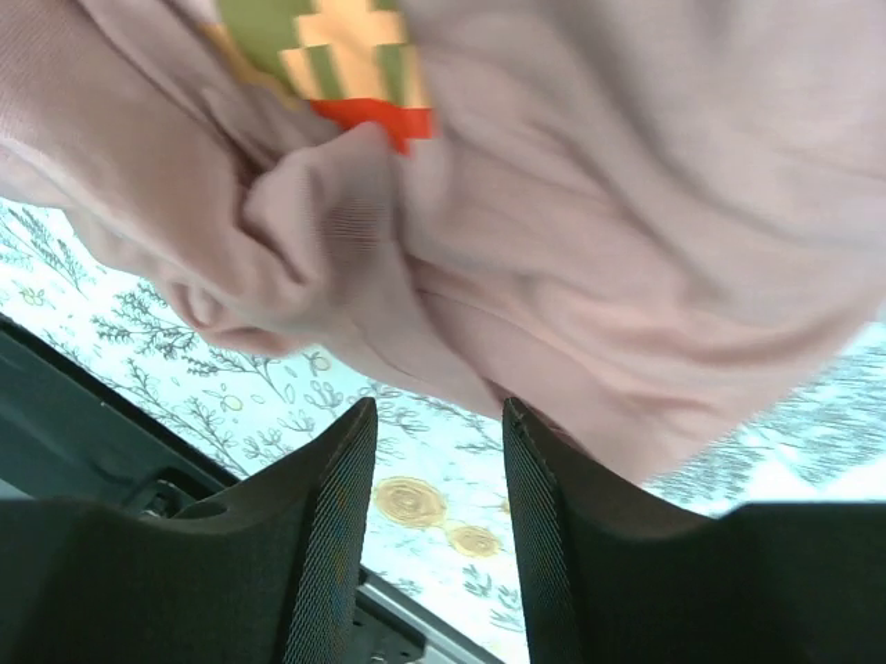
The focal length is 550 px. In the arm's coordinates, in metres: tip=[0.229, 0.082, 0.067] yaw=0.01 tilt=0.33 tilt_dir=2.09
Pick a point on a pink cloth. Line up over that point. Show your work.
Pink cloth: pixel (629, 241)
Going straight down, the gripper lands at: (467, 302)
Offset right in the picture ≈ 0.053 m
Offset up in the picture ≈ 0.026 m
Picture right, in the arm's axes = (cos(yaw), sin(yaw)) = (cos(0.01), sin(0.01)) = (1.000, 0.010)
Picture up, in the arm's axes = (-sin(yaw), cos(yaw)) = (-0.010, 1.000)
Move = offset right × picture right + offset up × picture up = 0.053 × (1.000, 0.010) + 0.026 × (-0.010, 1.000) = (0.053, 0.027) m
Goal = tip + move = (0.229, 0.082) + (0.053, 0.027) = (0.282, 0.109) m
Length of the move = √(0.053² + 0.027²) = 0.059 m
Lined up before moving (within 0.02 m)? 0.059 ≥ 0.02, so no
